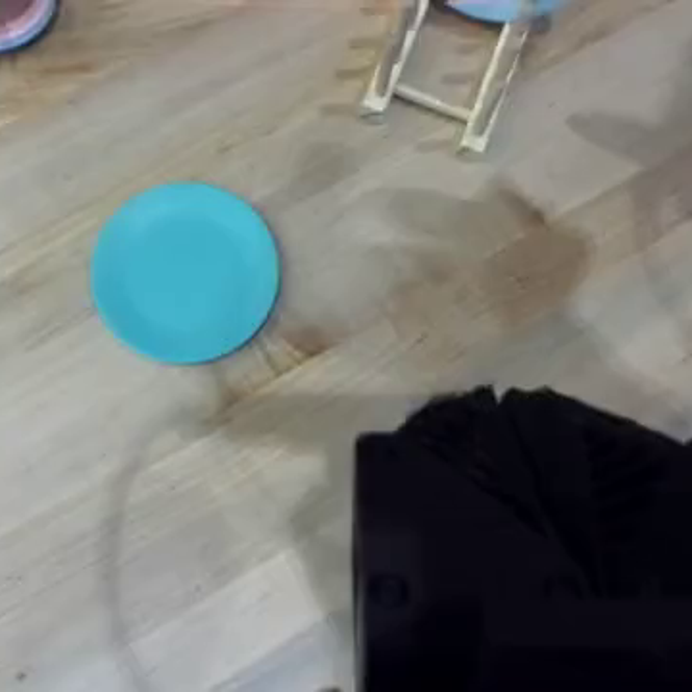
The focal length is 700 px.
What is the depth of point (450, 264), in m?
0.450
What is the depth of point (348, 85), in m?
0.464
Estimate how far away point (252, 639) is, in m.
0.409
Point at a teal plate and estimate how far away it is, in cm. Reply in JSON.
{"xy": [185, 273], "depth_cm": 43.5}
